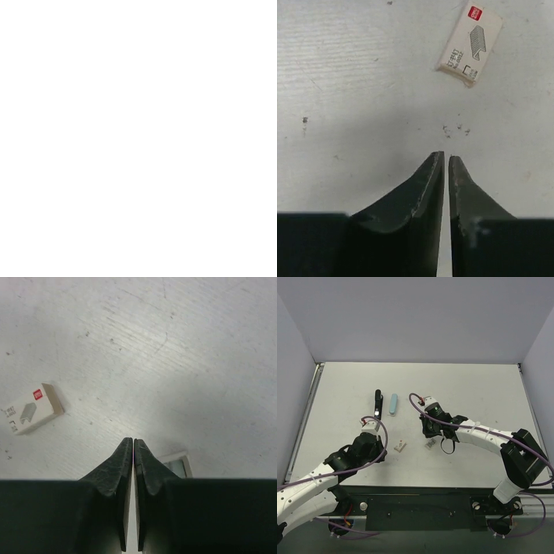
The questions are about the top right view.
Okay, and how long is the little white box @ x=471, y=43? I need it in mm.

Roughly 52 millimeters at its longest.

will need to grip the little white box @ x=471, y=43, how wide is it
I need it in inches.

roughly 1.2 inches

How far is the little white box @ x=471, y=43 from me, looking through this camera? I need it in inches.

Estimated at 8.4 inches.

